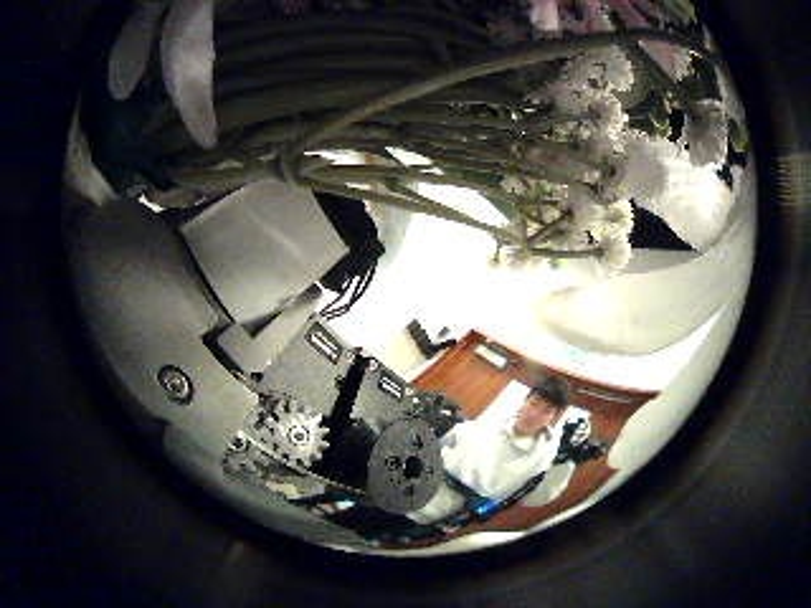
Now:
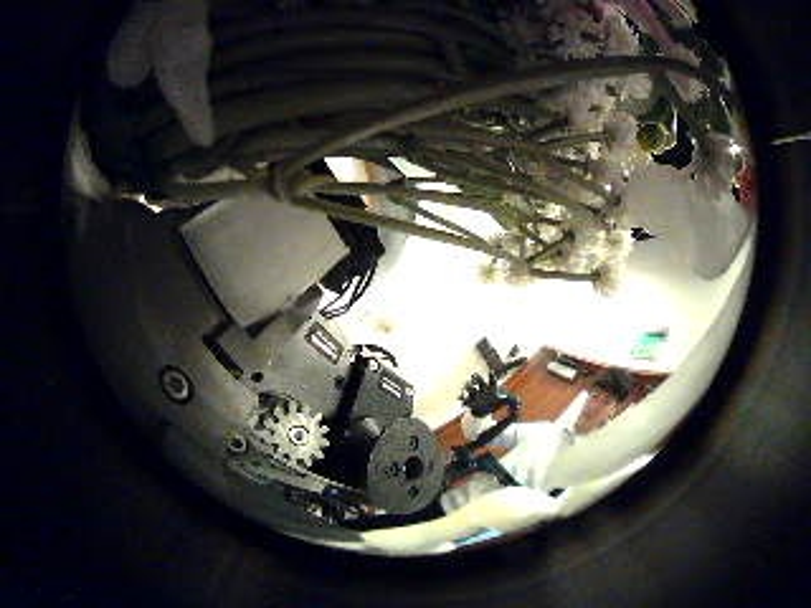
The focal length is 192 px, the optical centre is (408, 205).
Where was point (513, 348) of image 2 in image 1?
[442, 328]
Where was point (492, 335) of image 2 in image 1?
[423, 316]
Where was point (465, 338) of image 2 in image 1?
[395, 319]
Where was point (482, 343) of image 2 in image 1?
[413, 324]
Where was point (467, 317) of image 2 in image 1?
[399, 298]
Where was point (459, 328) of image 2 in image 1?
[390, 308]
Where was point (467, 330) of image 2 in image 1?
[398, 311]
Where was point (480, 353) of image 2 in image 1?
[410, 334]
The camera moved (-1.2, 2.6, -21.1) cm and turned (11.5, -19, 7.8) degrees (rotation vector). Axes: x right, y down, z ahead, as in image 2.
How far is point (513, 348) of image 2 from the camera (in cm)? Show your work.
In image 1: (442, 328)
Lens distortion: too large to triangulate
Depth by eye: about 124.1 cm
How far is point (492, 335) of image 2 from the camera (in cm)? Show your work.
In image 1: (423, 316)
Lens distortion: too large to triangulate
Depth by eye: about 125.0 cm
